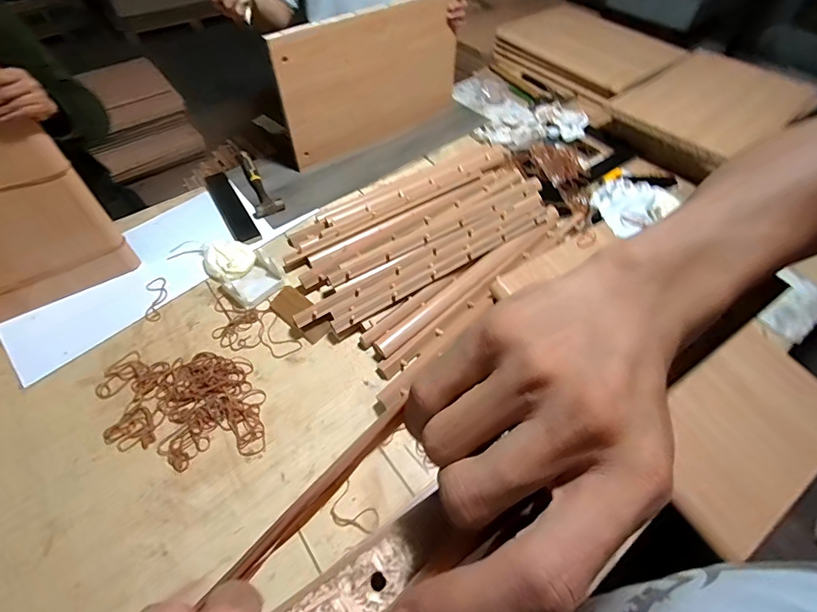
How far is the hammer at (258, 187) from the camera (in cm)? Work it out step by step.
Edges: (245, 151), (265, 218)
True size parallel to the image plane ~ 18.9 cm
Apparent size = sqrt((265 - 245)**2 + (218 - 151)**2) = 70 px
Focal length ~ 440 px
Depth = focal length * true size / apparent size = 440 * 18.9 / 70 = 118.8 cm
